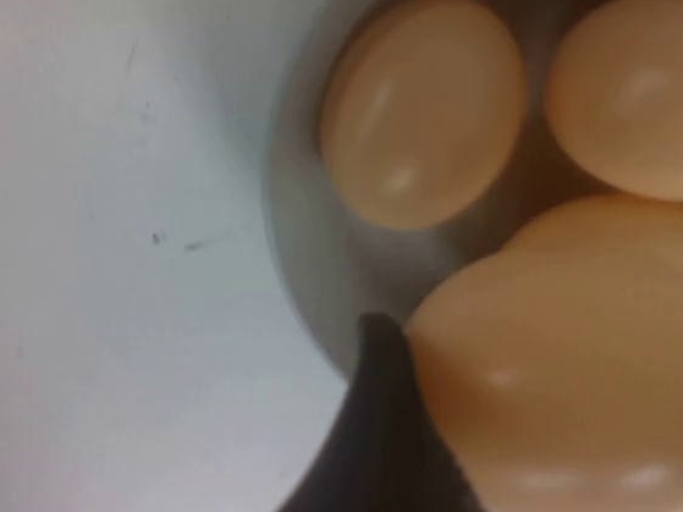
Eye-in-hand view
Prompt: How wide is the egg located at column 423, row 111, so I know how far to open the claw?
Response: 5.2 cm

